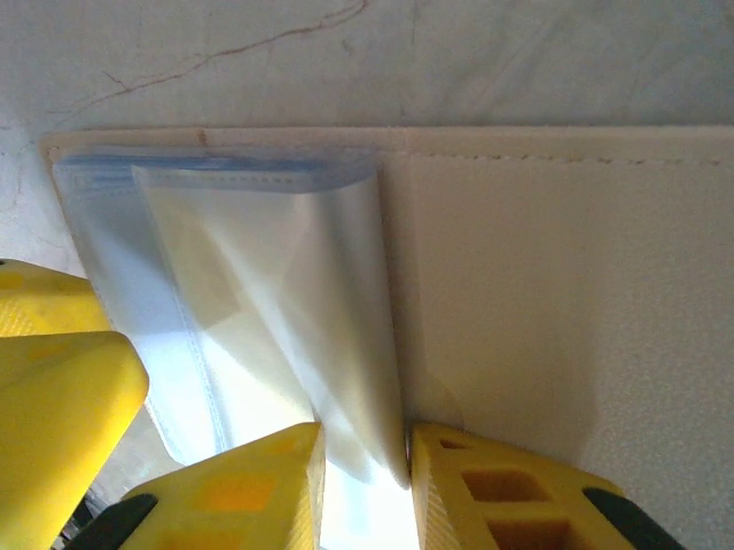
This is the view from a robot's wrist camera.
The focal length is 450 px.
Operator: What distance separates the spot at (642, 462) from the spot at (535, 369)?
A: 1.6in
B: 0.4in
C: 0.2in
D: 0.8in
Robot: D
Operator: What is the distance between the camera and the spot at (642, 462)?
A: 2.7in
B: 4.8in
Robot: A
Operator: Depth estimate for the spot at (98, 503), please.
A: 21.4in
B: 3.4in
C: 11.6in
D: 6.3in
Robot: C
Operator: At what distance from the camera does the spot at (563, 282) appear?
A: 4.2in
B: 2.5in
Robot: B
